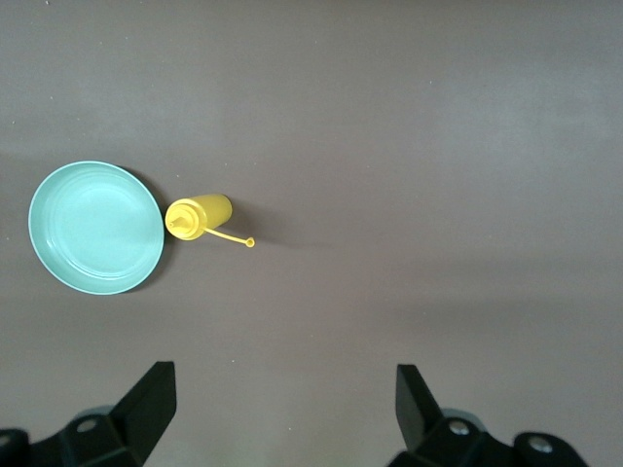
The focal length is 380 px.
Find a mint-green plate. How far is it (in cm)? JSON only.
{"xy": [95, 229], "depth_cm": 56.8}
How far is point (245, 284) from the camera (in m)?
0.585
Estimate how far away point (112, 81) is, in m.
0.537
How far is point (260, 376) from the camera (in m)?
0.612
